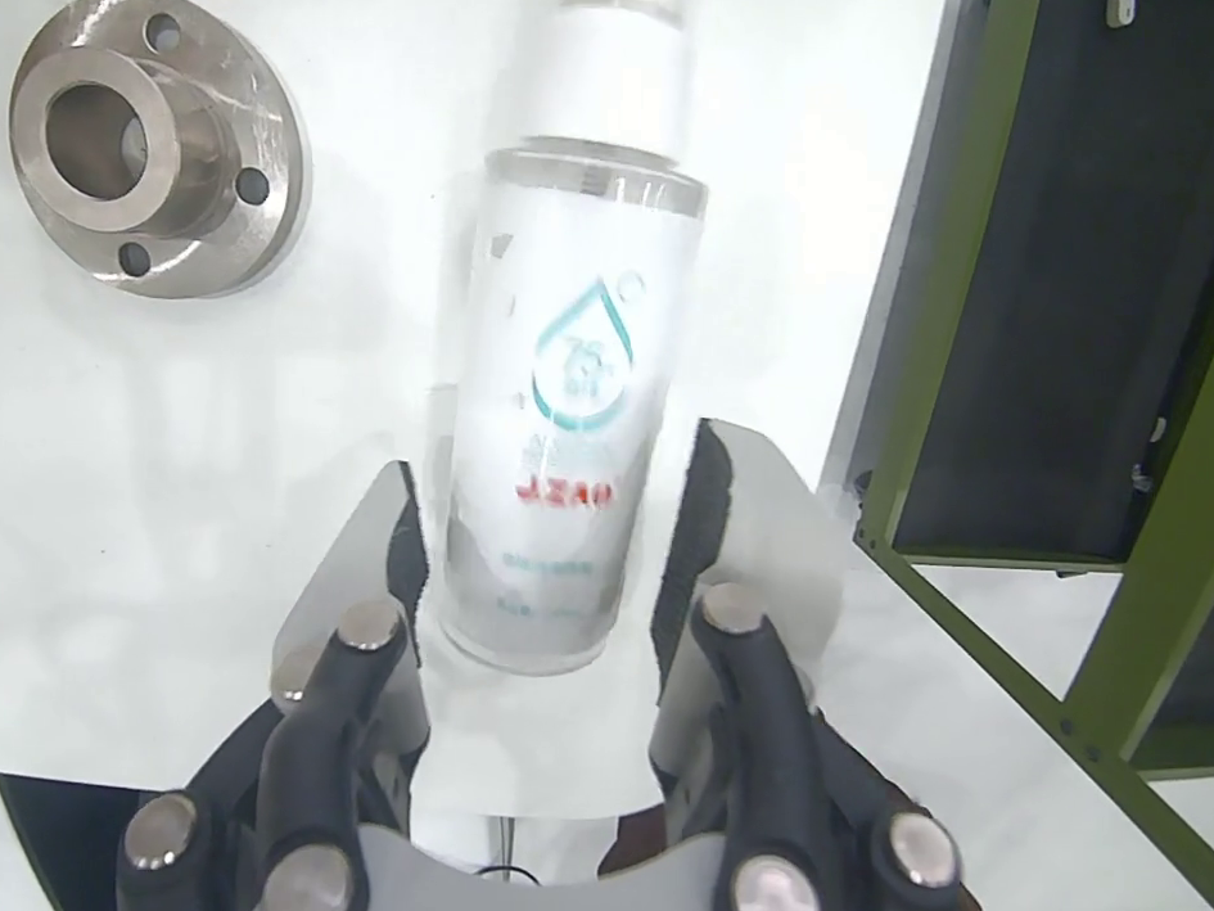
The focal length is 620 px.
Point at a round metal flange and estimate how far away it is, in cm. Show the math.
Location: (159, 148)
Endpoints: (39, 30), (273, 264)
Apparent span = √((273 - 39)² + (264 - 30)²) = 331 px
True span ≈ 5.9 cm
Distance from the camera = focal length · true span / apparent span = 620 · 5.9 / 331 = 11.1 cm
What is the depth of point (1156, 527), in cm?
37.4
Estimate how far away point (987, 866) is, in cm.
108.3
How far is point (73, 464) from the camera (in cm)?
14.9
